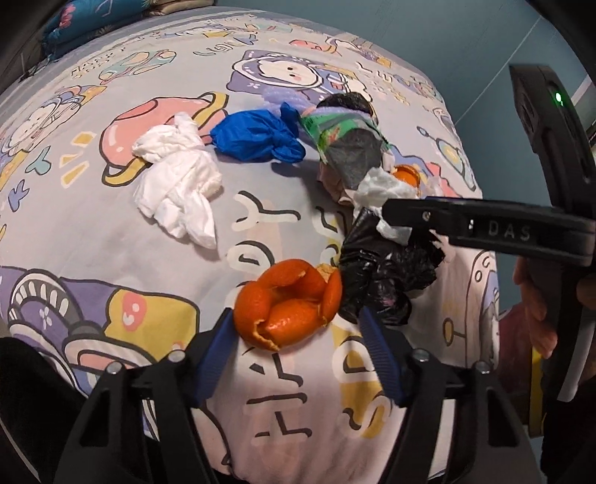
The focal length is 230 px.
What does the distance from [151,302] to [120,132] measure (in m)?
0.199

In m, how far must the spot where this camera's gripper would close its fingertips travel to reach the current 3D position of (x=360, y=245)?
0.056

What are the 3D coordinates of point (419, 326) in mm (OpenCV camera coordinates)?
(101, 61, 165)

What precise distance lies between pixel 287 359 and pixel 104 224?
0.165 metres

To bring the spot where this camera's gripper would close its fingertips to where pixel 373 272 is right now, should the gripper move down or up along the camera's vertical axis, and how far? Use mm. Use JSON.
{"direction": "up", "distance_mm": 24}

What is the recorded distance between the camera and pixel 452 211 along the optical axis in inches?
3.71

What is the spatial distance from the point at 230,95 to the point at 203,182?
0.613ft

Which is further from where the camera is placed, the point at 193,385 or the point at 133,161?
the point at 133,161

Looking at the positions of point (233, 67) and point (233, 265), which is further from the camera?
point (233, 67)

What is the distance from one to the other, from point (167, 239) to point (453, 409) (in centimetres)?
28.3

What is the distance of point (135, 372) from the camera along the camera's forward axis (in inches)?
2.50

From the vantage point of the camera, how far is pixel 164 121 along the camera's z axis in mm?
191

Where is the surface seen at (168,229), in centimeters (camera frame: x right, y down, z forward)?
(-8.3, -1.5, 12.9)

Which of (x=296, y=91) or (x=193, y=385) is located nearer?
(x=193, y=385)

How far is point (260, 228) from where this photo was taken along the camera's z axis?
0.535 feet

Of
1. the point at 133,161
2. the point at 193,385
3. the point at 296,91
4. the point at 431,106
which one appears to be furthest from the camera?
the point at 431,106

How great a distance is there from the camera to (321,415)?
0.383 ft

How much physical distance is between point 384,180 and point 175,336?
0.166m

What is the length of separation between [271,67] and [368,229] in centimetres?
37.9

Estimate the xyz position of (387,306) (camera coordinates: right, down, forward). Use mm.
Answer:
(54, 33, 130)

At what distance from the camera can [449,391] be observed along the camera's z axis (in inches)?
2.26

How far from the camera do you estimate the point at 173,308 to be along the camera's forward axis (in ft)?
0.395

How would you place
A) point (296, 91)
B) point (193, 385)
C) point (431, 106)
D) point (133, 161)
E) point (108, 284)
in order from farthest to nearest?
point (431, 106), point (296, 91), point (133, 161), point (108, 284), point (193, 385)

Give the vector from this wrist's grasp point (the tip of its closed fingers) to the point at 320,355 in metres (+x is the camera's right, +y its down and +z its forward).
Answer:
(0.014, 0.029, 0.003)

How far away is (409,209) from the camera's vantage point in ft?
0.405

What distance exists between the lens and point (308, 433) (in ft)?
0.362

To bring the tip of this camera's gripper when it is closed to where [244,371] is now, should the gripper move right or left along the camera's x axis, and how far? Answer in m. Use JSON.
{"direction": "left", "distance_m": 0.031}
